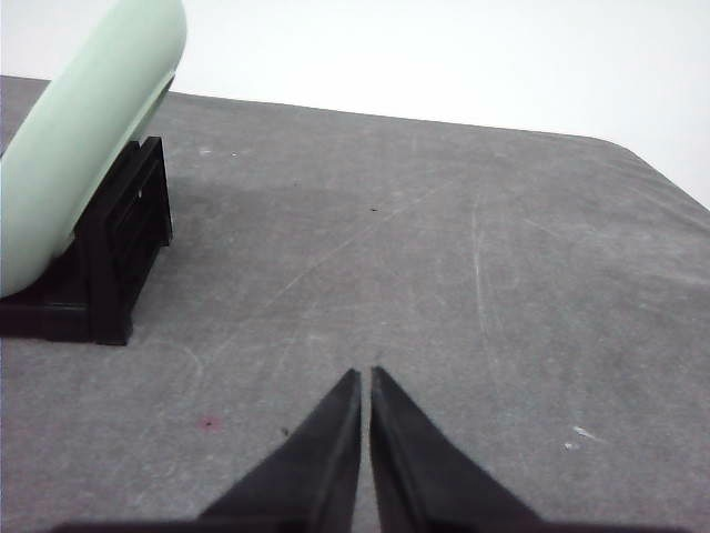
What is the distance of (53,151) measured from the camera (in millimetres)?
195

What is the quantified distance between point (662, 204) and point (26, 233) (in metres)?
0.588

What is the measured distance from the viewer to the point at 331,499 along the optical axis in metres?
0.082

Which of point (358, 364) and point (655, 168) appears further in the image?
point (655, 168)

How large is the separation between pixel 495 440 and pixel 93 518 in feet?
0.611

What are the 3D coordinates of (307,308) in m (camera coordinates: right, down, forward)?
(-0.037, 0.028, 0.330)

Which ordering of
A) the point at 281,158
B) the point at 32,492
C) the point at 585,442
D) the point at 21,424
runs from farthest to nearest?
the point at 281,158 > the point at 585,442 > the point at 21,424 > the point at 32,492

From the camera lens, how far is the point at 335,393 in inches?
4.39

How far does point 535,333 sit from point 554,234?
0.157 m

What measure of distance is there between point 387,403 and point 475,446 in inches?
6.75

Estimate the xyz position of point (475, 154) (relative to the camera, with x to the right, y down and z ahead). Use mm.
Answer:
(137, -136, 620)

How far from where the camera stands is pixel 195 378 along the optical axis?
27.1 centimetres

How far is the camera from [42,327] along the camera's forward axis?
274 mm

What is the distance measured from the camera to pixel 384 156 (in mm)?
579

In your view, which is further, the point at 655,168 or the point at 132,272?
the point at 655,168

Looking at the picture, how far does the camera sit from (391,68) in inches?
26.13

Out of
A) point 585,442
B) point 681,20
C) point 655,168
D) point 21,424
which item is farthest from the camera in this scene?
point 655,168

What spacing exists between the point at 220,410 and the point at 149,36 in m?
0.178

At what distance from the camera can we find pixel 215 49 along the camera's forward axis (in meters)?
0.648

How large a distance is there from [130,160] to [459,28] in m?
0.490

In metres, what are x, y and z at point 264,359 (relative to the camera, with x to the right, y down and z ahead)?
(-0.057, 0.054, 0.288)

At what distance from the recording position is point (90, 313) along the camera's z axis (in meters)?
0.271

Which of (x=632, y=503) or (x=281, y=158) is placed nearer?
(x=632, y=503)
